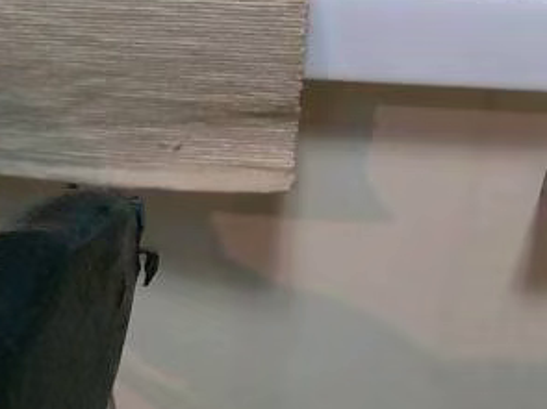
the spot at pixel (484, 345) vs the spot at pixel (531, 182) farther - the spot at pixel (484, 345)
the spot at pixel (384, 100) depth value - 26.4 centimetres
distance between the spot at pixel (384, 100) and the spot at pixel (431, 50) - 3.4 centimetres
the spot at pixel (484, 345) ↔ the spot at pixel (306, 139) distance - 14.0 centimetres
